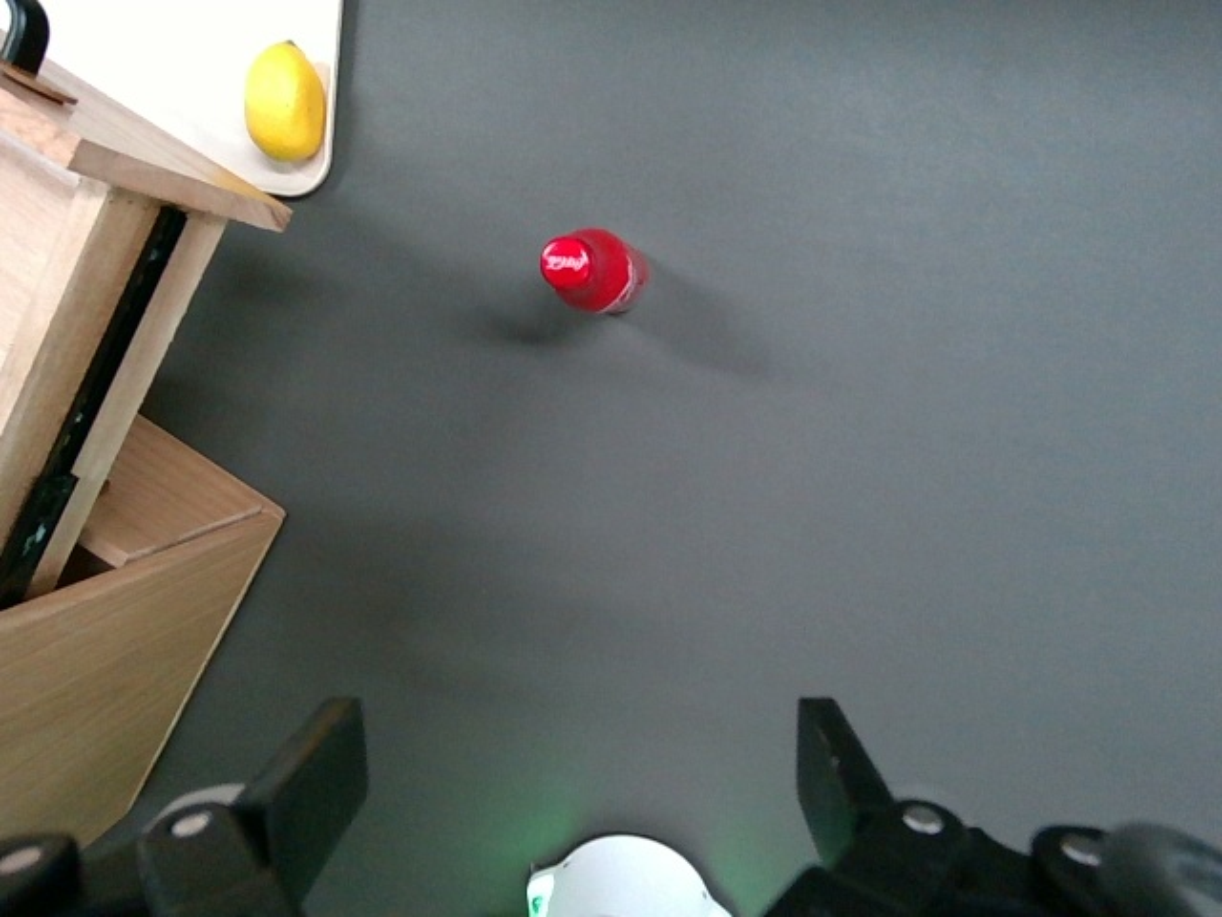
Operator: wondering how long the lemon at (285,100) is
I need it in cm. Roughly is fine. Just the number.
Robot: 8
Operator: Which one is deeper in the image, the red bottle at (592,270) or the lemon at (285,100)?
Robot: lemon
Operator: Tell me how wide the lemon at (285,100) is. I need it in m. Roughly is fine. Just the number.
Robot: 0.06
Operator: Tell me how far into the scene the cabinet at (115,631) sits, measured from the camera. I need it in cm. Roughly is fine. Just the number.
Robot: 48
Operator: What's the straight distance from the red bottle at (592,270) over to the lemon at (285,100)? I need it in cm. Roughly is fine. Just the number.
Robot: 31
